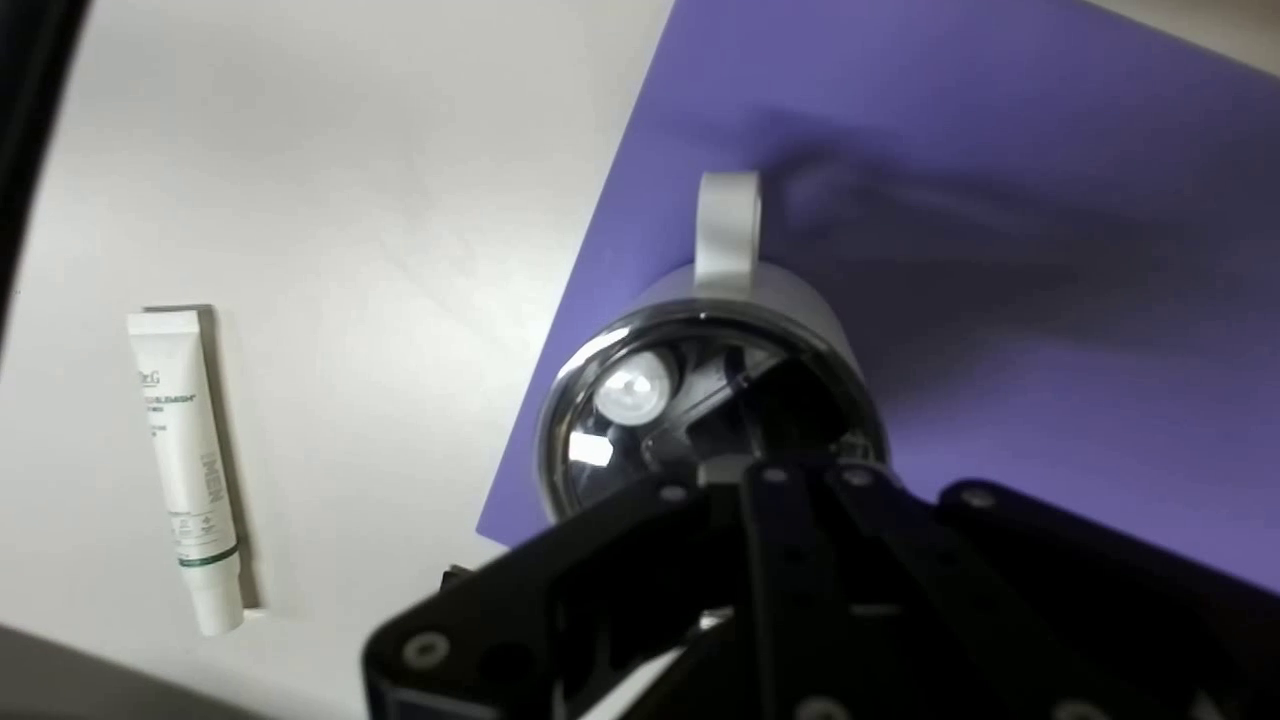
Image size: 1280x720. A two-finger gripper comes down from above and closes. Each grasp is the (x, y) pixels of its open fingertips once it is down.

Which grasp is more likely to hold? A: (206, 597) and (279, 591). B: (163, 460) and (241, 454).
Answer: B

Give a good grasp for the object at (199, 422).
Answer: [[148, 498], [273, 465]]

